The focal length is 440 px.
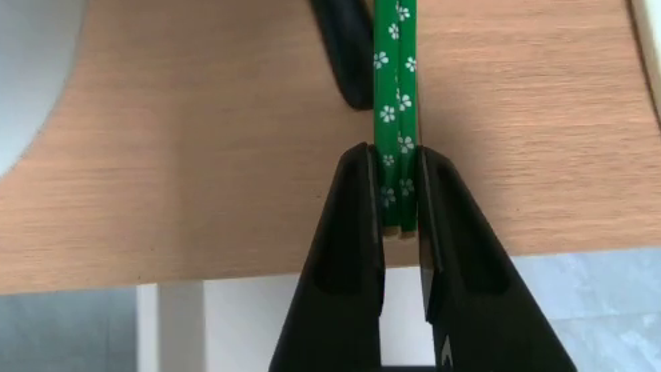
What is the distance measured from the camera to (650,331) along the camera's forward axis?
849 mm

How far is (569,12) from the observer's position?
0.153 metres

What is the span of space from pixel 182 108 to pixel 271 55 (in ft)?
0.119

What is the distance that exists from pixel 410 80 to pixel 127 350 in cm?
94.5

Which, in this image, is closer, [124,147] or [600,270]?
[124,147]

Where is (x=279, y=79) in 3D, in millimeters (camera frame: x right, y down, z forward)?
(-18, -38, 155)

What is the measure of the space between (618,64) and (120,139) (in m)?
0.178

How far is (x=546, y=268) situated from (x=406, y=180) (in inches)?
33.20

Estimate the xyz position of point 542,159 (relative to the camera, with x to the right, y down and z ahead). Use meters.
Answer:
(0.074, -0.009, 0.148)

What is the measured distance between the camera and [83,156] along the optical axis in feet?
0.511

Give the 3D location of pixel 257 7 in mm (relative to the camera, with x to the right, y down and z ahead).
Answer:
(-26, -65, 158)

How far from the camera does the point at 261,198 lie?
15.2 centimetres

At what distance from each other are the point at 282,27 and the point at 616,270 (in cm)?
93.3

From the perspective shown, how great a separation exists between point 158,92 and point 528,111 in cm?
13.1

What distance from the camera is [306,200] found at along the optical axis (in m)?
0.151

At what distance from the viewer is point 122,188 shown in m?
0.155

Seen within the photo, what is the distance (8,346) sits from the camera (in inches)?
36.39

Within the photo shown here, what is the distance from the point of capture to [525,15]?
0.154 meters

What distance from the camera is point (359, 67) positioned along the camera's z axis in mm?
147

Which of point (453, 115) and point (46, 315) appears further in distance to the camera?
point (46, 315)
